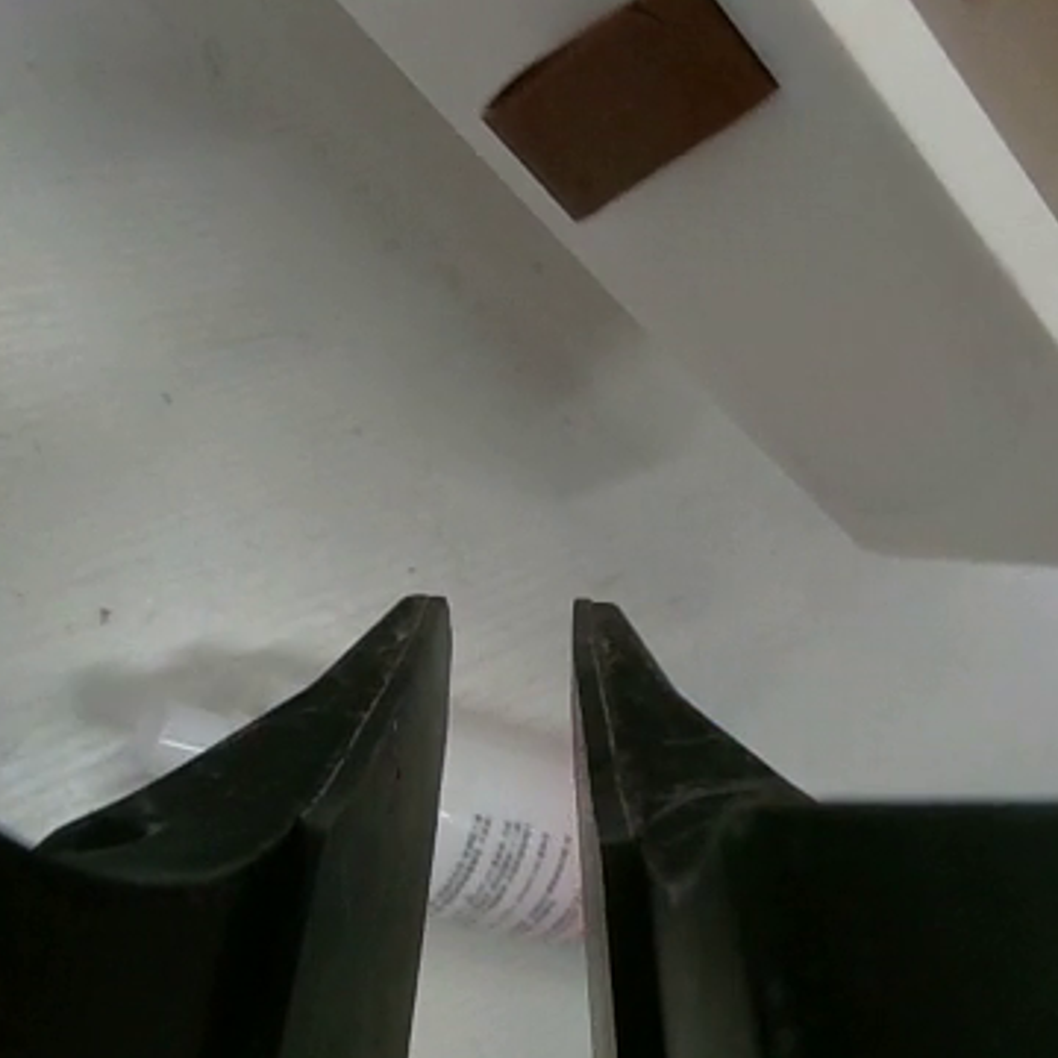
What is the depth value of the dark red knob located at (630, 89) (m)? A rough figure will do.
0.15 meters
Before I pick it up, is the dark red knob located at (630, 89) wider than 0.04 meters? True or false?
false
